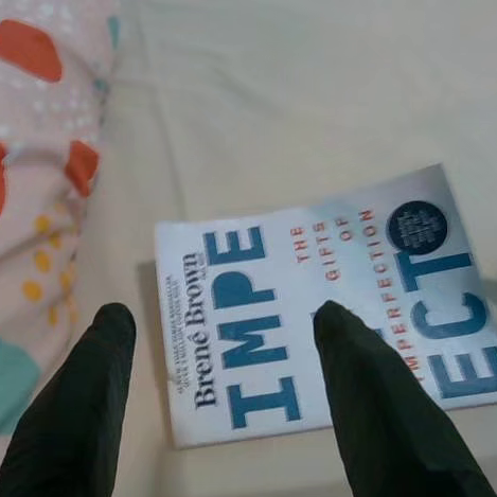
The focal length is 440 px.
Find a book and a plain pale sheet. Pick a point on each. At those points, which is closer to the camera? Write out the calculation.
Book: at (383, 249), depth ~ 26.9 cm
Plain pale sheet: at (250, 105), depth ~ 43.0 cm
Comparison: 26.9 < 43.0
Closer to the camera: book
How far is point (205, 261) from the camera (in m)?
0.287
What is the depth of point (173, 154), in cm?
39.3
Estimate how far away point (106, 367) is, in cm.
7.9
